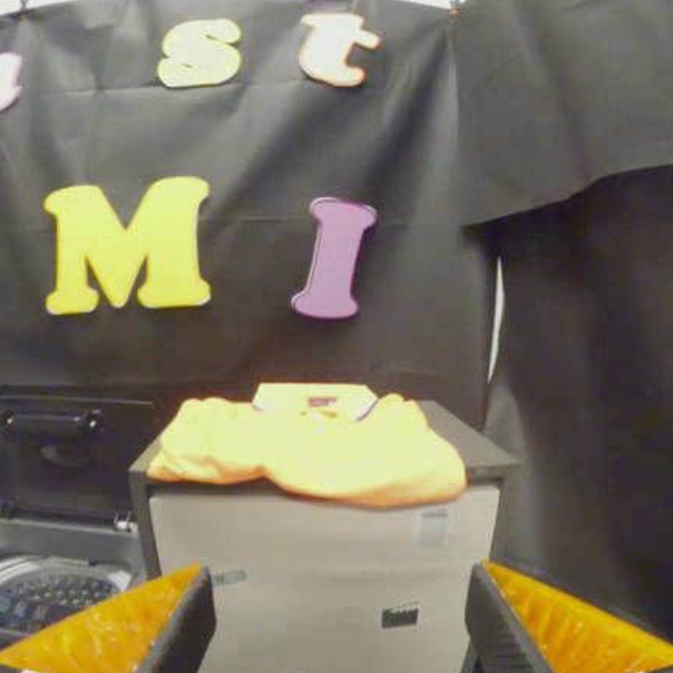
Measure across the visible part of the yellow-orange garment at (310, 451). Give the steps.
Physical size ≈ 27.5 cm
Edge pixels: (159, 451), (456, 451)
Size in the image = 456 − 159 = 297 px
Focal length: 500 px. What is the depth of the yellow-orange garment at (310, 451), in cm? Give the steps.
Depth = focal length × physical size ÷ size in the image = 500 × 27.5 ÷ 297 = 46.3 cm
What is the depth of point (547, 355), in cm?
86.1
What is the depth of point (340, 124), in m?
0.969
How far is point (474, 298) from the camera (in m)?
1.018
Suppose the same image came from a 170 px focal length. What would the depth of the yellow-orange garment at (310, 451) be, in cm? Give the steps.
Depth = focal length × physical size ÷ size in the image = 170 × 27.5 ÷ 297 = 15.7 cm
